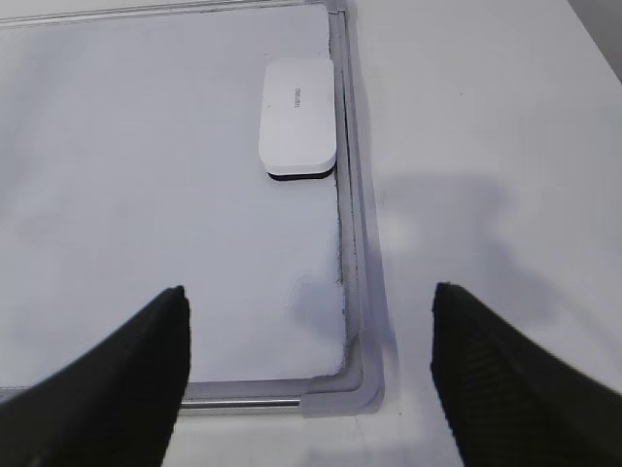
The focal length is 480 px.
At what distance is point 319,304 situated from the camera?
0.31 m

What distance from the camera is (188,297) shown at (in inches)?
12.76

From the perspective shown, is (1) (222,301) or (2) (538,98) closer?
(1) (222,301)

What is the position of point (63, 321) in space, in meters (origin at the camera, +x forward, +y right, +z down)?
(0.320, -0.166, 0.070)

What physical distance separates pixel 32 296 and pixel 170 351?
0.919ft

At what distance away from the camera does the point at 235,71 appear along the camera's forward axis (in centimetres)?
46.3

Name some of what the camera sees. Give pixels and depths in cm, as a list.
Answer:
- blackboard (146, 195): 37.9 cm

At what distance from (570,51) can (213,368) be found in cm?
41.8

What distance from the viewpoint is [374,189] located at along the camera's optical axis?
0.37 m

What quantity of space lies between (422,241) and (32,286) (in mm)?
276

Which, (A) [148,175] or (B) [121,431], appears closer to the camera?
(B) [121,431]

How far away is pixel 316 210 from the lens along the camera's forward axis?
0.36 metres

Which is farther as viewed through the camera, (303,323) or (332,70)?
(332,70)

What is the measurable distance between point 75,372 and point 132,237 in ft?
0.95

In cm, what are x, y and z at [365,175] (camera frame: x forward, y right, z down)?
(37.8, 4.2, -3.2)

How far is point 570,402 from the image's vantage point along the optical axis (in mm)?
70

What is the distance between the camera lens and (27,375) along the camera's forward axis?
30.0 cm

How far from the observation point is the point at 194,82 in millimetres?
457
